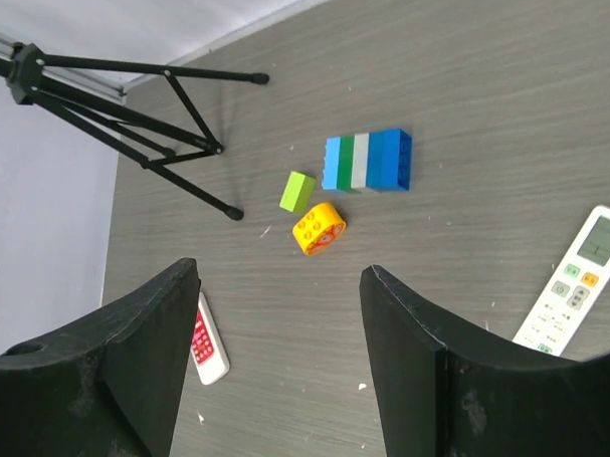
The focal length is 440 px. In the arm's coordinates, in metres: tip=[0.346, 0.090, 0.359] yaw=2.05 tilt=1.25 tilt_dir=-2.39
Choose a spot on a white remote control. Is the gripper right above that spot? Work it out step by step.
White remote control: pixel (609, 231)
Going straight down, the gripper lands at: (512, 310)
Error right in the image ≈ 0.085 m
Error up in the image ≈ 0.060 m
Image right, in the arm's axes = (cos(yaw), sin(yaw)) = (cos(2.05), sin(2.05)) = (-0.461, 0.887)
Image up, in the arm's axes = (-sin(yaw), cos(yaw)) = (-0.887, -0.461)
Move = error right × image right + error up × image up = 0.085 × (-0.461, 0.887) + 0.060 × (-0.887, -0.461) = (-0.092, 0.048) m
Goal = tip + move = (0.346, 0.090) + (-0.092, 0.048) = (0.254, 0.138) m
Length of the move = √((-0.092)² + 0.048²) = 0.104 m
Lined up (within 0.02 m)? 0.104 ≥ 0.02, so no
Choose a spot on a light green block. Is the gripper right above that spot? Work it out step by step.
Light green block: pixel (301, 183)
Going straight down, the gripper lands at: (512, 310)
Error right in the image ≈ -0.222 m
Error up in the image ≈ 0.169 m
Image right, in the arm's axes = (cos(yaw), sin(yaw)) = (cos(2.05), sin(2.05)) = (-0.461, 0.887)
Image up, in the arm's axes = (-sin(yaw), cos(yaw)) = (-0.887, -0.461)
Move = error right × image right + error up × image up = -0.222 × (-0.461, 0.887) + 0.169 × (-0.887, -0.461) = (-0.048, -0.275) m
Goal = tip + move = (0.346, 0.090) + (-0.048, -0.275) = (0.298, -0.185) m
Length of the move = √((-0.048)² + (-0.275)²) = 0.279 m
Lined up (within 0.02 m)? 0.279 ≥ 0.02, so no
